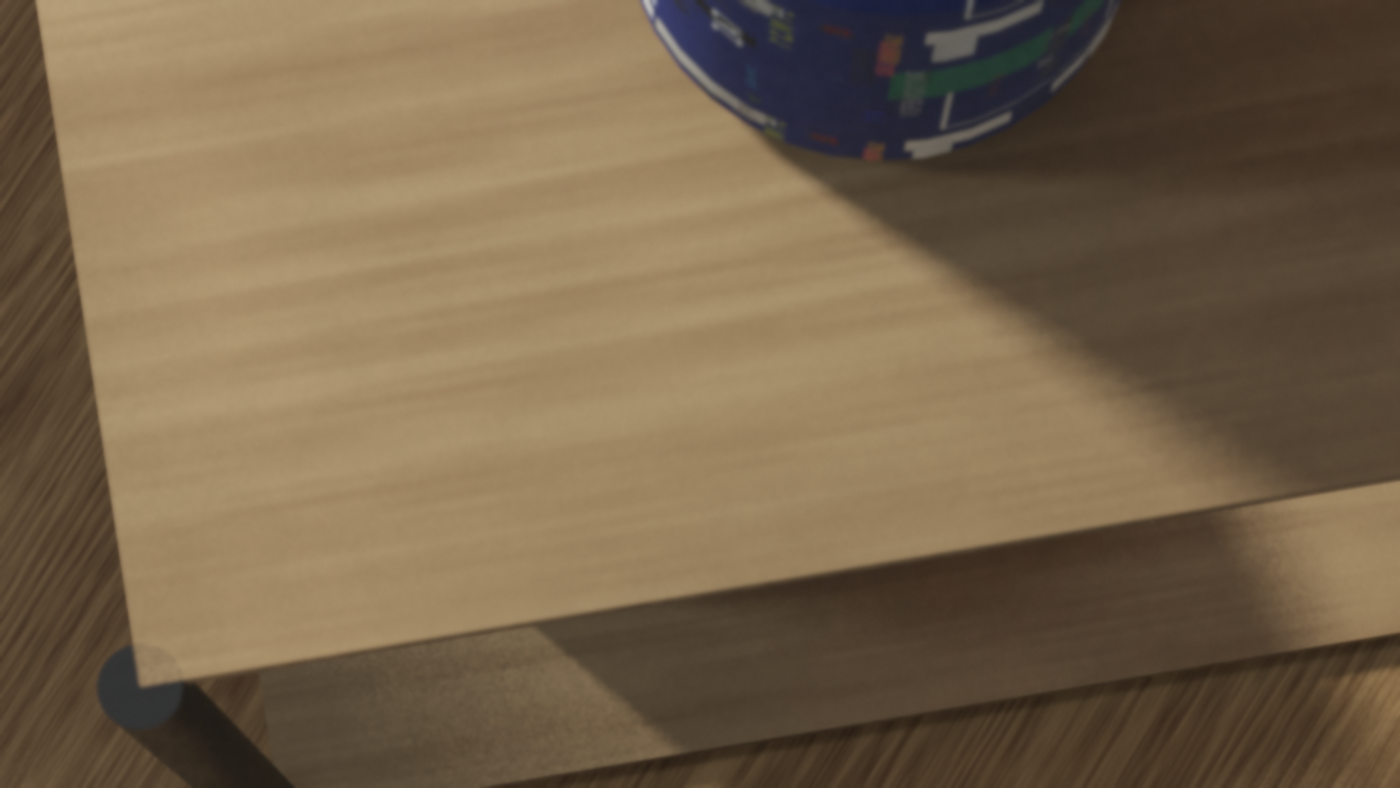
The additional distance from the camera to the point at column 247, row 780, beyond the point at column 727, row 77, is 12 cm.
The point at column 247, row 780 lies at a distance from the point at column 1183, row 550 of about 20 cm.
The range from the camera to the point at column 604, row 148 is 67 cm.
